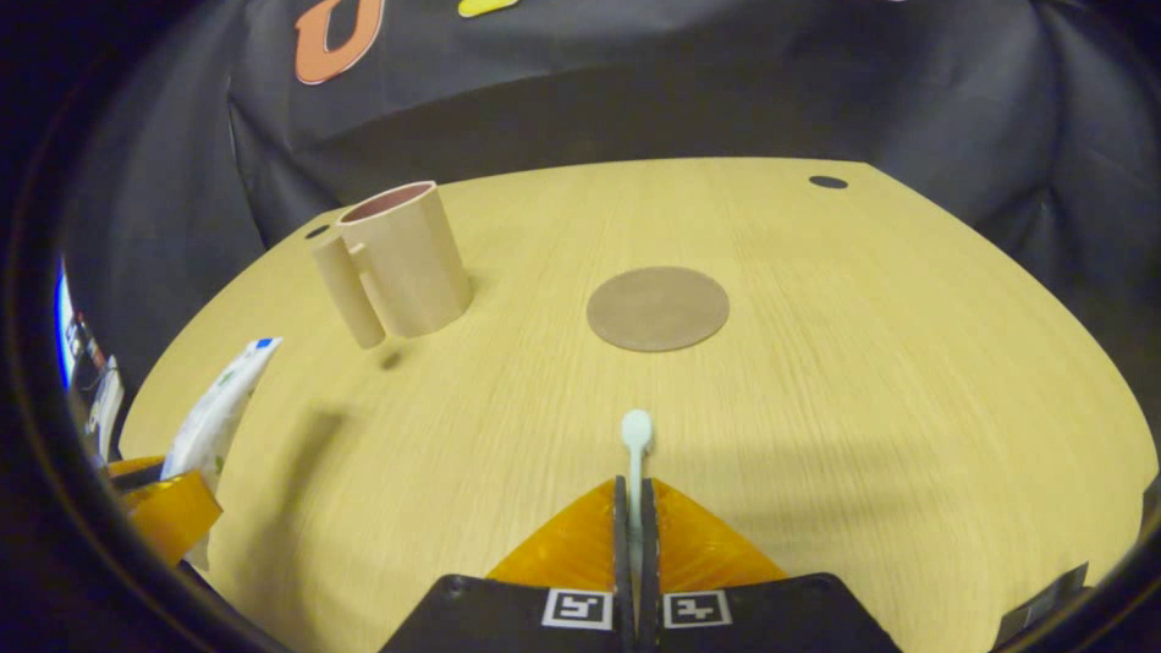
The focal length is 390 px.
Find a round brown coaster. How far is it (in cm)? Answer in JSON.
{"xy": [656, 308], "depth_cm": 25.5}
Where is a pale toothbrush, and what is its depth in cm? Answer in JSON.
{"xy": [633, 440], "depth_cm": 16.4}
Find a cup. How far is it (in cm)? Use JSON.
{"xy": [403, 259], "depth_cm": 20.9}
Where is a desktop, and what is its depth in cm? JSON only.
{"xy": [892, 379], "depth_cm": 18.7}
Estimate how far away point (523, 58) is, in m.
0.48
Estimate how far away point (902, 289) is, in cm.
26.0
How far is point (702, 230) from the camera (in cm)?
36.1
